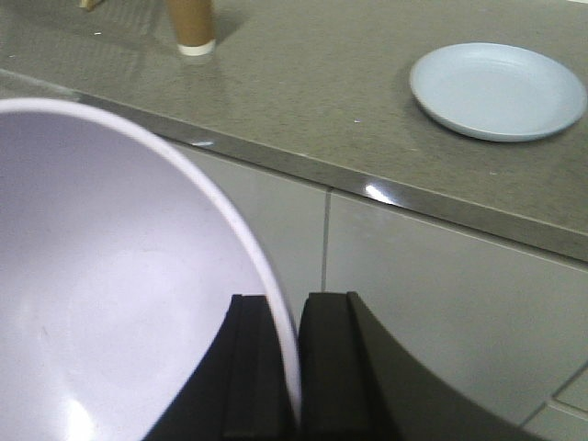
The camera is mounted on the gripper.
**Question:** In terms of distance to the camera, which is greater: the spot at (86,27) or the spot at (316,322)?
A: the spot at (86,27)
B: the spot at (316,322)
**Answer:** A

**Question:** What's the depth to the spot at (193,135)?
A: 32.8cm
B: 64.8cm
**Answer:** B

**Question:** What is the distance between the spot at (109,417) and the spot at (327,351), measured point to point?
A: 34.2cm
B: 19.4cm
C: 11.0cm
D: 60.4cm
**Answer:** C

**Question:** Estimate how far from the lens the spot at (521,408) is.
A: 77.7cm
B: 305.2cm
C: 154.0cm
**Answer:** A

**Question:** Next, the distance between the spot at (521,408) and the spot at (316,322).
A: 44.6cm
B: 83.4cm
**Answer:** B

**Question:** What's nearer the camera in this picture, the spot at (109,417) or the spot at (471,214)?
A: the spot at (109,417)
B: the spot at (471,214)
**Answer:** A

**Question:** Find the distance between the spot at (327,351) and the camera.
A: 9.2cm
B: 4.9cm
**Answer:** A

